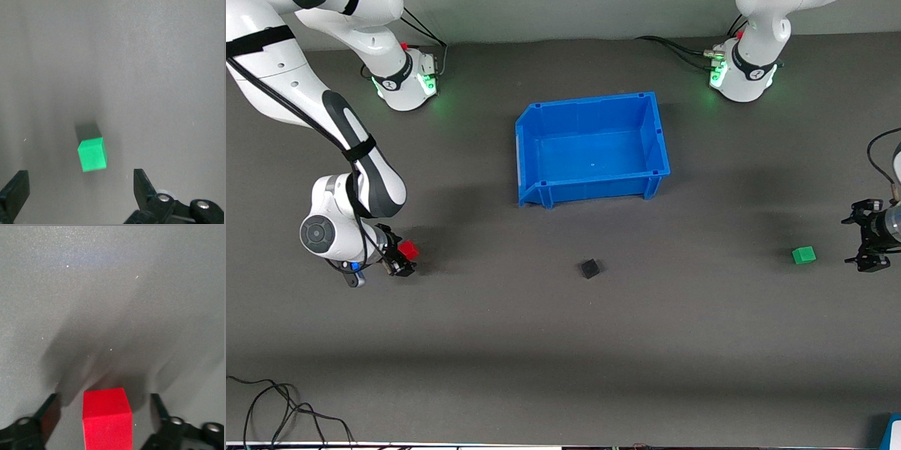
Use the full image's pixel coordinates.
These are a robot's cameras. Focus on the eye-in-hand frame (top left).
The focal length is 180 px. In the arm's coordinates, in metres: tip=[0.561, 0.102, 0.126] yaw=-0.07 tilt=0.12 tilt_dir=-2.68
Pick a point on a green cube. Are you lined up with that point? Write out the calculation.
Green cube: at (92, 154)
Where the gripper would land: (92, 146)
Offset right in the picture: about -0.001 m
Offset up in the picture: about -0.011 m
Picture right, in the arm's axes = (cos(yaw), sin(yaw)) = (cos(-0.07), sin(-0.07)) = (0.998, -0.070)
Picture up, in the arm's axes = (-sin(yaw), cos(yaw)) = (0.070, 0.998)
Move = offset right * picture right + offset up * picture up = -0.001 * (0.998, -0.070) + (-0.011) * (0.070, 0.998) = (-0.002, -0.011) m
Goal = tip + move = (0.561, 0.102) + (-0.002, -0.011) = (0.559, 0.091) m
Length of the move = sqrt((-0.002)^2 + (-0.011)^2) = 0.011 m
Lined up (within 0.02 m)? 0.011 < 0.02, so yes
